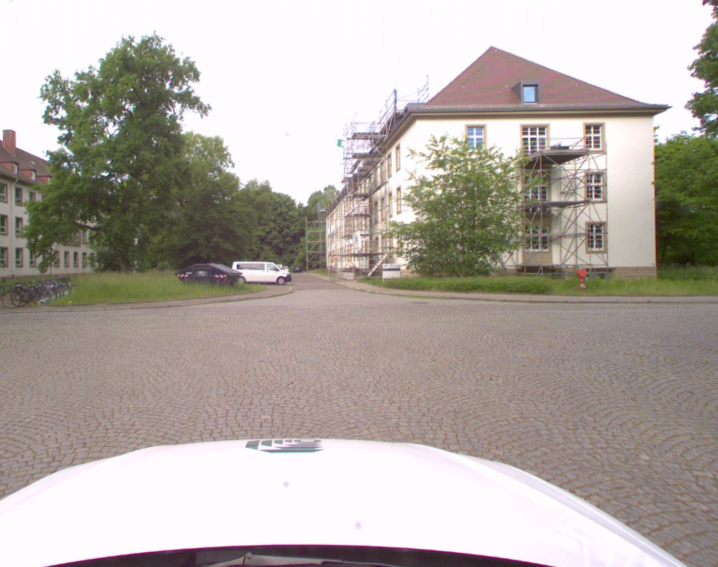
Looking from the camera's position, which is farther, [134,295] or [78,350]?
[134,295]

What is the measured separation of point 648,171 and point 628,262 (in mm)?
6515

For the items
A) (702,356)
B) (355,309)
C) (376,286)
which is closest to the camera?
(702,356)

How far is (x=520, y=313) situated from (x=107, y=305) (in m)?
15.7

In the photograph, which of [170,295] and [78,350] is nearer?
[78,350]

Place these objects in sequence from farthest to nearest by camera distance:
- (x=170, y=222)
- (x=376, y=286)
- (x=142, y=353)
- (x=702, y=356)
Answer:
(x=170, y=222) > (x=376, y=286) > (x=702, y=356) > (x=142, y=353)

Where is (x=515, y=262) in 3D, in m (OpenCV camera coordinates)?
(10.53, -1.49, 35.02)

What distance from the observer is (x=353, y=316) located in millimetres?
13670

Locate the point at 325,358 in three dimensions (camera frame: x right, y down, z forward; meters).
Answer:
(-0.61, 1.18, 7.54)

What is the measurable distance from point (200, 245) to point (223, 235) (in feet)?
17.4

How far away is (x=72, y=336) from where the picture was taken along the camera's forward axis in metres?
9.58

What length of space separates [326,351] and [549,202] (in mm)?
28587

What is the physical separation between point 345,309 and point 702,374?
968 cm

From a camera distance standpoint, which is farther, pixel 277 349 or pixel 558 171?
pixel 558 171

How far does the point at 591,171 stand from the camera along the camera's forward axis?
117 ft

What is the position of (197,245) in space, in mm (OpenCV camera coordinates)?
(-20658, -4660, 55534)

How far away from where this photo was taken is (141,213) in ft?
137

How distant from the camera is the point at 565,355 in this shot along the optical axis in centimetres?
846

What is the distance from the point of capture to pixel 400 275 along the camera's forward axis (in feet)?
111

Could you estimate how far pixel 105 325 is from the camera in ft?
37.7

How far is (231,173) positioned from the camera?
203 ft

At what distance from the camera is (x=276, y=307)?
15774 millimetres

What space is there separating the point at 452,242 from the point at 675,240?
1094 inches
